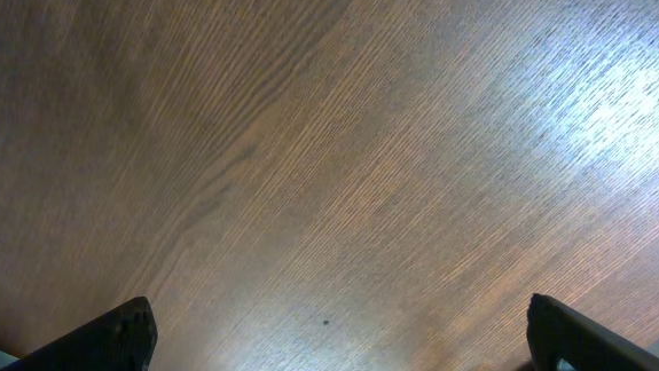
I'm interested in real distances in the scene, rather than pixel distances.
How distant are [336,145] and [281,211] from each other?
6.7 centimetres

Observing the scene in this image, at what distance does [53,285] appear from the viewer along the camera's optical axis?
0.325m

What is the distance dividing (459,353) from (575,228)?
151 millimetres

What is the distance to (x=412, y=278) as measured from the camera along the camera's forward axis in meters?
0.305

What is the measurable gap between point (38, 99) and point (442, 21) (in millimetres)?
275

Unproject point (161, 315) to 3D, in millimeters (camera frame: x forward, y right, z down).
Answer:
(334, -151, 117)

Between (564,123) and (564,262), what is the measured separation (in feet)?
0.384

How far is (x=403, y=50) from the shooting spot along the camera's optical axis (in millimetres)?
231

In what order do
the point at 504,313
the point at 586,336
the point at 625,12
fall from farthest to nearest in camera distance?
the point at 504,313
the point at 625,12
the point at 586,336

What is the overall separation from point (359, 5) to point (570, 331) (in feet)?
0.670

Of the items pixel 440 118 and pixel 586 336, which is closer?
pixel 586 336

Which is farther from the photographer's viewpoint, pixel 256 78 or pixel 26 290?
pixel 26 290

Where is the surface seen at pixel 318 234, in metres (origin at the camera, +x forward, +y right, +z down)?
(0.290, -0.009, 0.038)

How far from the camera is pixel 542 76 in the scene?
0.233 meters

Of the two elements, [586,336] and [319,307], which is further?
[319,307]

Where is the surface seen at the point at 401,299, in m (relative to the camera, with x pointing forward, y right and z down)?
(0.314, 0.061, 0.096)

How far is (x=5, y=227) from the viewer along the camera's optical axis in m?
0.301

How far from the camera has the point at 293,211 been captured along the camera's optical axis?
28.3 cm

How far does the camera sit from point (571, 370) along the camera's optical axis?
7.3 cm

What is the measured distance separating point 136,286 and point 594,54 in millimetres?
383

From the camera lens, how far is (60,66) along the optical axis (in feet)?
0.803

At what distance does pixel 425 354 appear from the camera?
340mm

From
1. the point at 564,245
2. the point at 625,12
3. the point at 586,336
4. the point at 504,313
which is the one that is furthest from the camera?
the point at 504,313
